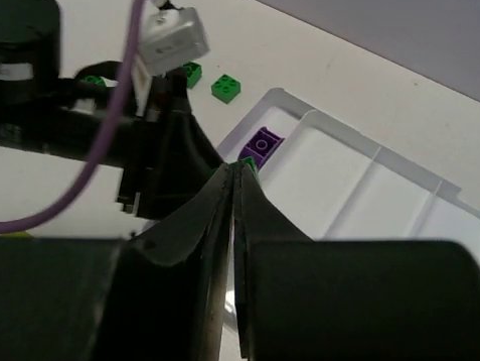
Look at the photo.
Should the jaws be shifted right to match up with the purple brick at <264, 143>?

Yes

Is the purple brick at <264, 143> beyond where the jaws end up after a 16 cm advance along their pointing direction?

Yes

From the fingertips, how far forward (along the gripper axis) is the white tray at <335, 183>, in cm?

18.3 cm

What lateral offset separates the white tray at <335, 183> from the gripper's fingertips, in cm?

Right by 11.1 cm

